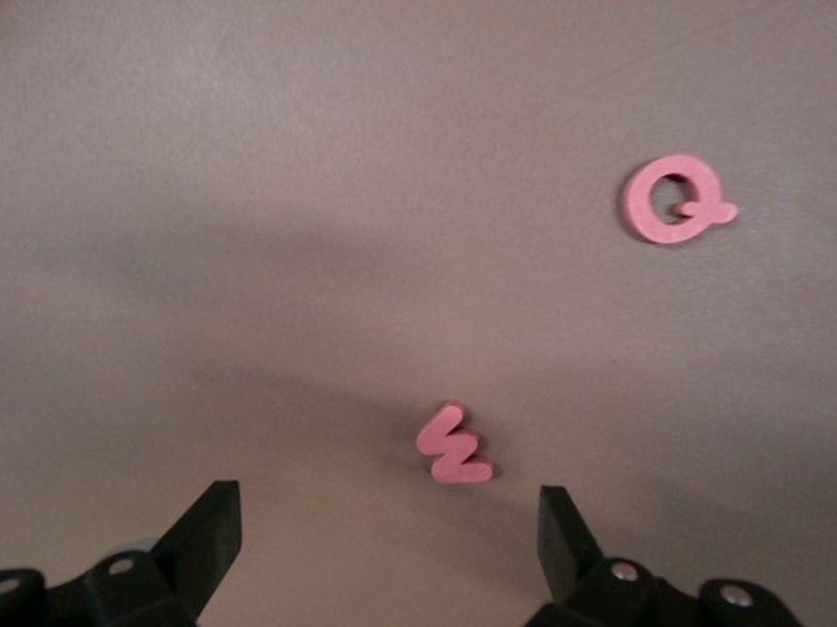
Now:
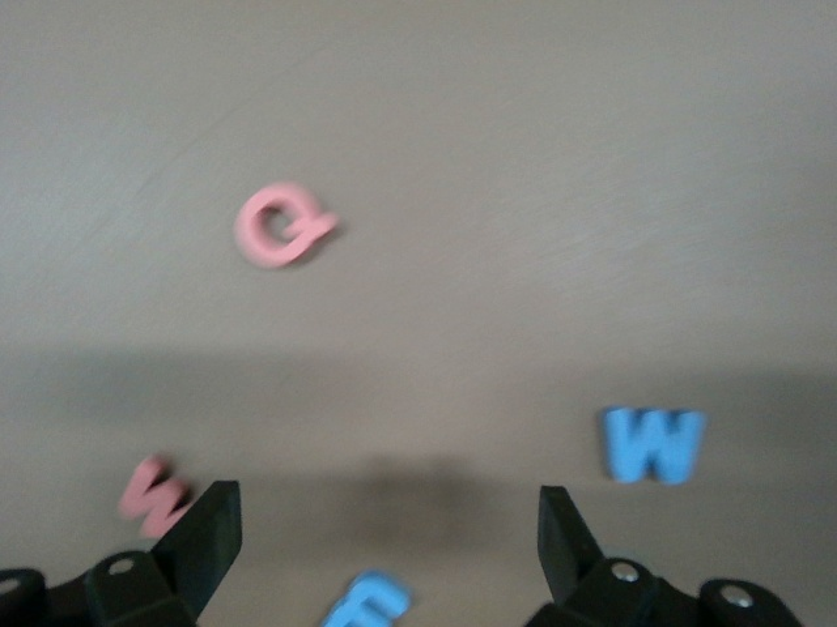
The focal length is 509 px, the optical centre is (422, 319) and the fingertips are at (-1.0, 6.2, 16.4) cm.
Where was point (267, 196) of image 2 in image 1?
[676, 165]
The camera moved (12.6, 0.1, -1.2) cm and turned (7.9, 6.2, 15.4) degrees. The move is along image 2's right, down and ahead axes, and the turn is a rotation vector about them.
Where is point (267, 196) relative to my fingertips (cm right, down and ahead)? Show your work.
Match in image 1: (676, 165)
Lens distortion: small
Corrected for the turn = (676, 165) rotated by (-7.9, -6.2, -15.4) degrees = (567, 194)
Shift in x = 567 − 267 = 300 px
Pixels from centre = 567 − 422 = 145 px
Depth = (focal length × move right − pixels from centre × move ahead) / shift = (509 × 12.6 − 145 × (-1.2)) / 300 = (6413.4 − (-174)) / 300 = 6587.4 / 300 = 22.0 cm
Right of the camera = (x − centre x) × depth / focal length = (267 − 422) × 22.0 / 509 = -6.7 cm
Down from the camera = (y − centre y) × depth / focal length = (196 − 319) × 22.0 / 509 = -5.3 cm
From the fingertips = (right, down, depth) − fingertips = (-6.7, -5.3, 22.0) − (-1.0, 6.2, 16.4) = (-5.7, -11.5, 5.6) cm
If I closed now, would that point be between the fingertips? no
